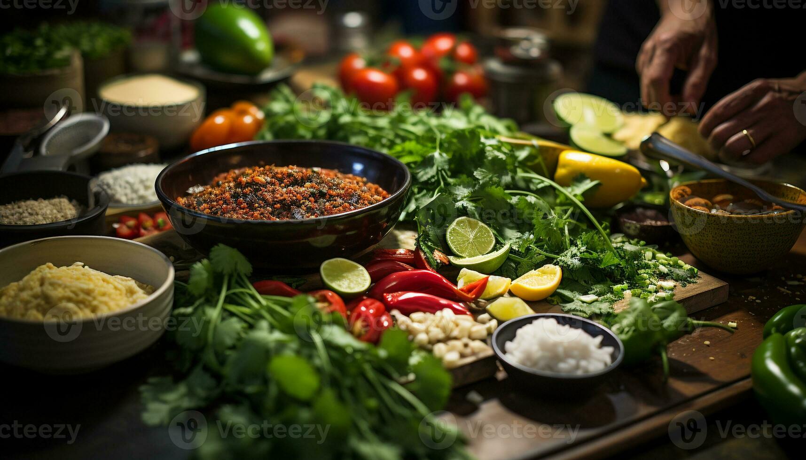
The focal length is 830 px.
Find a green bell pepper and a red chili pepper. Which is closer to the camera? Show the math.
Green bell pepper: pixel (653, 329), depth ≈ 71.7 cm
Red chili pepper: pixel (425, 286), depth ≈ 80.9 cm
Depths: 71.7 < 80.9
Closer: green bell pepper
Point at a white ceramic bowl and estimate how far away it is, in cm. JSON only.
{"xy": [156, 115], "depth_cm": 112.7}
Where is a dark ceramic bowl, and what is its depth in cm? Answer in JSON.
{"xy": [287, 232], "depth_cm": 76.1}
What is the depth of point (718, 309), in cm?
83.9
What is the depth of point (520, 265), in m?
0.86
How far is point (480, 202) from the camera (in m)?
0.90
